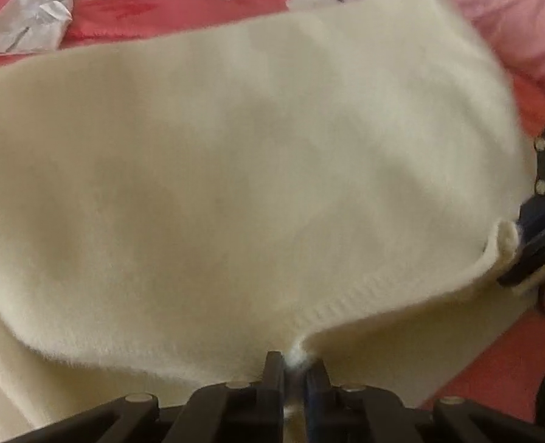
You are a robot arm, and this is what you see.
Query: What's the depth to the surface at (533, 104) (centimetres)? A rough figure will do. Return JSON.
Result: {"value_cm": 43}
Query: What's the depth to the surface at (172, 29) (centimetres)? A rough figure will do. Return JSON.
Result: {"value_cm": 41}
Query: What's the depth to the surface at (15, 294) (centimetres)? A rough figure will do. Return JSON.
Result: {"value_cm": 15}
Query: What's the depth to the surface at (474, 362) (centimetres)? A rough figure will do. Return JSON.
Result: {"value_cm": 19}
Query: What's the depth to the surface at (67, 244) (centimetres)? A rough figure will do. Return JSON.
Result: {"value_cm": 17}
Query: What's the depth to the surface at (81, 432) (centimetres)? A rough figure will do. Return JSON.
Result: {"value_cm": 8}
